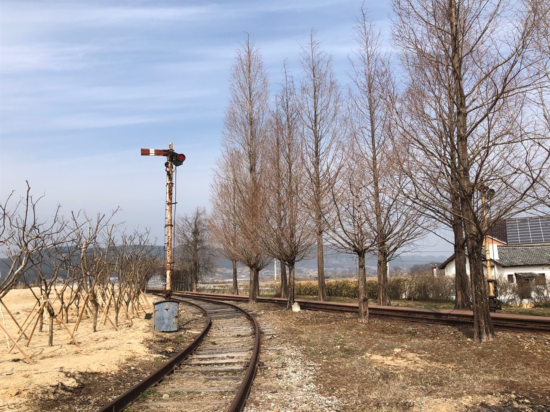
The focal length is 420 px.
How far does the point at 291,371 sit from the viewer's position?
25.2 feet

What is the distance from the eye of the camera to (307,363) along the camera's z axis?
27.3ft

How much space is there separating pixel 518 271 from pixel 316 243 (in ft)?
73.8

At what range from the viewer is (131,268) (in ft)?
61.3

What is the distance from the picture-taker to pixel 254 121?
81.7 feet

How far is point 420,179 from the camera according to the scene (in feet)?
35.0

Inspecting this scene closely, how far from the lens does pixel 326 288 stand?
101 ft

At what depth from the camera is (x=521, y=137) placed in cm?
920

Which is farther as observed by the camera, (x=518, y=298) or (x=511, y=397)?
(x=518, y=298)

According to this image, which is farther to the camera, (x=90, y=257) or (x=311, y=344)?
(x=90, y=257)

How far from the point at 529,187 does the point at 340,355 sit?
515 cm

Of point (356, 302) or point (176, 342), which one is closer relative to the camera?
point (176, 342)

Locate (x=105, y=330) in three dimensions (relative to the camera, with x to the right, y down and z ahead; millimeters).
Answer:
(-5482, 4037, 13656)

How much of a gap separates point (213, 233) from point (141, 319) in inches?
506

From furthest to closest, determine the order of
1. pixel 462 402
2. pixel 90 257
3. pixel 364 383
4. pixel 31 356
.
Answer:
pixel 90 257
pixel 31 356
pixel 364 383
pixel 462 402

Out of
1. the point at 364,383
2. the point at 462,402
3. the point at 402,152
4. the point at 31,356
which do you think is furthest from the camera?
the point at 402,152

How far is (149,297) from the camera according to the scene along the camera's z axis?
34969 millimetres

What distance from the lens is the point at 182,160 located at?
14.4 m

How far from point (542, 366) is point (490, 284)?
848cm

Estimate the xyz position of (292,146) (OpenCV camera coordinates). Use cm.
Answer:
(78, -269, 1898)

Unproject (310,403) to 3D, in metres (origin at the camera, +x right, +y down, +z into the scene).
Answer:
(0.49, 2.73, 5.84)

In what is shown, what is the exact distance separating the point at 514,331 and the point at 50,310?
36.2 feet

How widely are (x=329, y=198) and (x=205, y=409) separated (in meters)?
10.9
